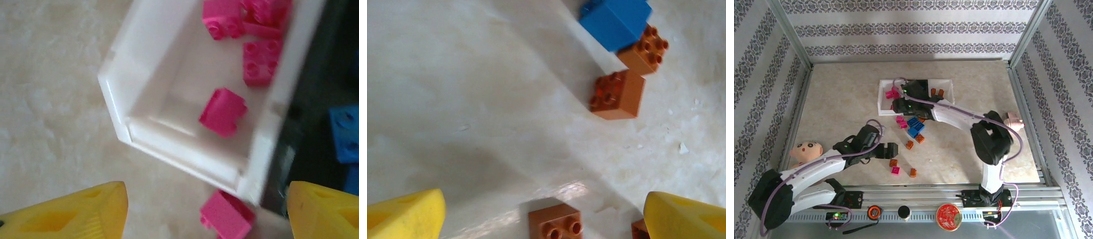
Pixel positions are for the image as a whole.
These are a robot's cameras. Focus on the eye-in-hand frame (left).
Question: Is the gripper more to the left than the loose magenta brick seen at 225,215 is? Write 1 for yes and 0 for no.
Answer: 1

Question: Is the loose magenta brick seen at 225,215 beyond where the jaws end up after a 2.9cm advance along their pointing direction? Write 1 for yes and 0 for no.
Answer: 1

